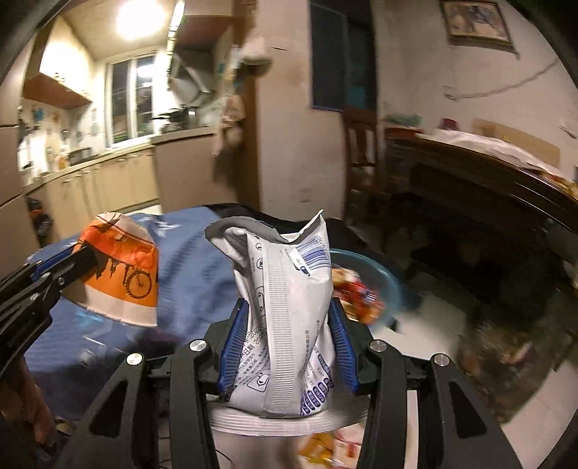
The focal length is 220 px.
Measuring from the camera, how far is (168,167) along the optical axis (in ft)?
3.783

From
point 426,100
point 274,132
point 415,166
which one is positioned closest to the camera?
point 415,166

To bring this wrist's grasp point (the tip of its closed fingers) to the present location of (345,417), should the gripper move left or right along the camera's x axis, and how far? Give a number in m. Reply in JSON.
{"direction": "right", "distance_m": 0.025}

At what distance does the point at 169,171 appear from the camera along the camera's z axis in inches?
46.04

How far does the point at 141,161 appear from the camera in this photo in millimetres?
2104

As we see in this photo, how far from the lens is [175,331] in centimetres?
29.0

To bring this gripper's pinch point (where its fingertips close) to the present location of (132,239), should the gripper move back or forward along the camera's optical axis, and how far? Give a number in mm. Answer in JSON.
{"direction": "forward", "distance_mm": 21}

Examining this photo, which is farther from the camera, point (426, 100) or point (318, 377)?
point (426, 100)

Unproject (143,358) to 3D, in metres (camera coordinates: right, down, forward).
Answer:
(-0.055, 0.042, 0.062)

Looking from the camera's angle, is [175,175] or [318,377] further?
[175,175]

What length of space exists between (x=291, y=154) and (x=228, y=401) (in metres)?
1.320

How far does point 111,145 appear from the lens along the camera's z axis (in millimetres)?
2108

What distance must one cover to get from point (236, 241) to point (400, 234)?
5.668ft

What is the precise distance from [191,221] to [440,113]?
1883mm

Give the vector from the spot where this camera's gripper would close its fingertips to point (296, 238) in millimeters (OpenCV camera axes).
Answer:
(3, -41, 2)

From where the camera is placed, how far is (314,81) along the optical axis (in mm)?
1098

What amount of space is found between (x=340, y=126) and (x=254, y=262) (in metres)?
1.539

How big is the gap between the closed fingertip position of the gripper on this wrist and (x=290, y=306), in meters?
0.033

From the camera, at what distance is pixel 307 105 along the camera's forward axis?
1.152m

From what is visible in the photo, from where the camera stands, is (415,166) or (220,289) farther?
(415,166)

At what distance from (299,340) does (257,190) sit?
122.2 cm

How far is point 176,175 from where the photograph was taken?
1202mm

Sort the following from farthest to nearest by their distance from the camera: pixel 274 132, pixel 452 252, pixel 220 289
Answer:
pixel 274 132 → pixel 452 252 → pixel 220 289

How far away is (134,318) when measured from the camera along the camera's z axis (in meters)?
0.145

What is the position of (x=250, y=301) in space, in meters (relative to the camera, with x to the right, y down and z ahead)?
(-0.021, 0.029, 0.115)

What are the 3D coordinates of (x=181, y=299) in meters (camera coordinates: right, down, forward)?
(-0.193, 0.096, 0.356)

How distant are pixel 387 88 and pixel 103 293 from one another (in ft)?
7.196
